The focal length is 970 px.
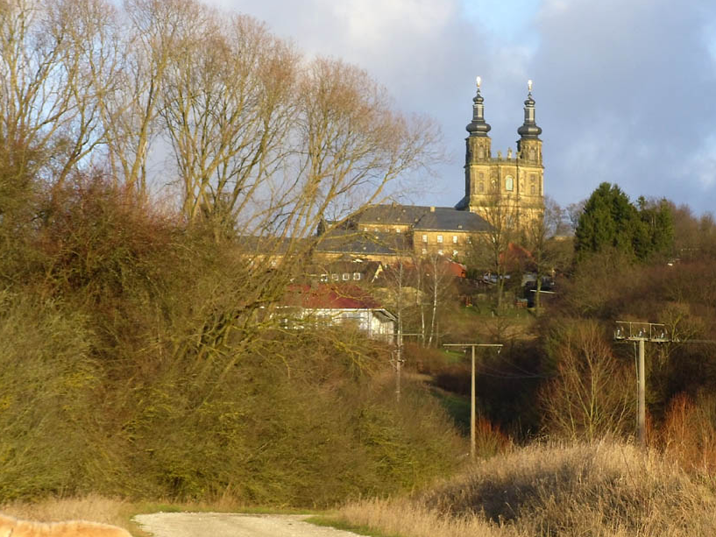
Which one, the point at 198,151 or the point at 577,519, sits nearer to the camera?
the point at 577,519

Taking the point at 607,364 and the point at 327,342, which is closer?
the point at 327,342

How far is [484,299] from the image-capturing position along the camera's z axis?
248 feet

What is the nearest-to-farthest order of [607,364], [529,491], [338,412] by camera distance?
1. [529,491]
2. [338,412]
3. [607,364]

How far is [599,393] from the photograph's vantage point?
4693 cm

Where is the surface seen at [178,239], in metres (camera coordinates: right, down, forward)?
(-4.84, -0.77, 26.44)

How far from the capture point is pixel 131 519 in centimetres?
1738

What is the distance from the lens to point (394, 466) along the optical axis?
3432 cm

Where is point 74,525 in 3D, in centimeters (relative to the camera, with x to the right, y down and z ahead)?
(-211, 191, 726)

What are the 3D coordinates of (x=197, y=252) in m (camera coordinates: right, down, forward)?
(-4.37, -0.42, 26.71)

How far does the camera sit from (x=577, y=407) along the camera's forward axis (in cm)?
4721

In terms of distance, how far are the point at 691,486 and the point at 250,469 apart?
1770 cm

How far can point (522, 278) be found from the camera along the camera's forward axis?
260 feet

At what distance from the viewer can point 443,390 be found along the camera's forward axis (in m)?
58.4

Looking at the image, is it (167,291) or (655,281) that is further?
(655,281)

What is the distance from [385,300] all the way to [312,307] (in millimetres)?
5660

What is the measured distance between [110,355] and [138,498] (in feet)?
13.1

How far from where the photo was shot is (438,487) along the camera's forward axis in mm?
23686

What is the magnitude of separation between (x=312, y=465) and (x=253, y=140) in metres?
10.3

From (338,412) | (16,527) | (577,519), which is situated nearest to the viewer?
(16,527)

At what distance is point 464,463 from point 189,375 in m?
13.3

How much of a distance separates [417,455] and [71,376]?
16.4 m

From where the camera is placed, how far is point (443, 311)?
6723 centimetres
